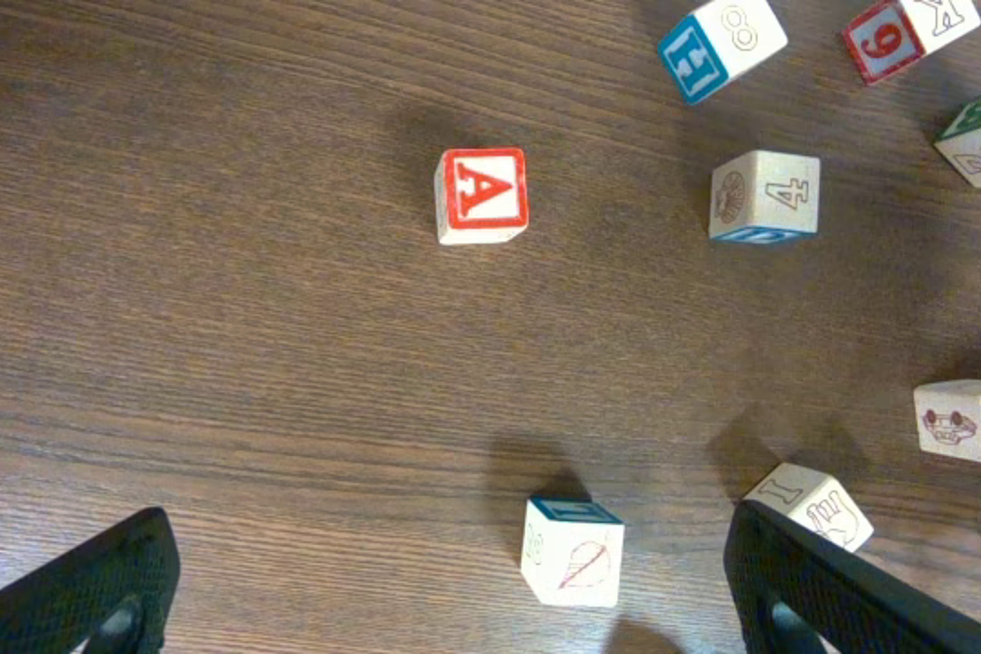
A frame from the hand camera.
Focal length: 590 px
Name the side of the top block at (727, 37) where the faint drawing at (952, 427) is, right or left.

right

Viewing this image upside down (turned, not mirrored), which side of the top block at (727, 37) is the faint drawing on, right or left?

left

